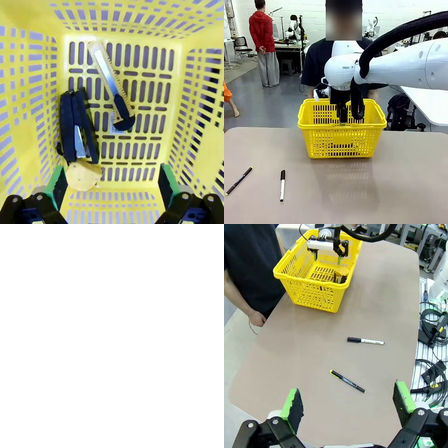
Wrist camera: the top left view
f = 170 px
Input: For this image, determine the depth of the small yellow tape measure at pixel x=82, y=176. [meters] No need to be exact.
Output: 0.28 meters.
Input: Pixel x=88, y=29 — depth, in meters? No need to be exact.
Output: 0.21 meters.
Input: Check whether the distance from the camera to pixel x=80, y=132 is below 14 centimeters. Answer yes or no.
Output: No.
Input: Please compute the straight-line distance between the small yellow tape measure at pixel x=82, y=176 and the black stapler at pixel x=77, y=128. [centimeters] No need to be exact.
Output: 9 centimeters.
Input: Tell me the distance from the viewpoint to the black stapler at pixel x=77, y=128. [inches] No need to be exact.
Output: 10 inches.
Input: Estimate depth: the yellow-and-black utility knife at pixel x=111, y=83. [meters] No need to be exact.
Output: 0.24 meters.
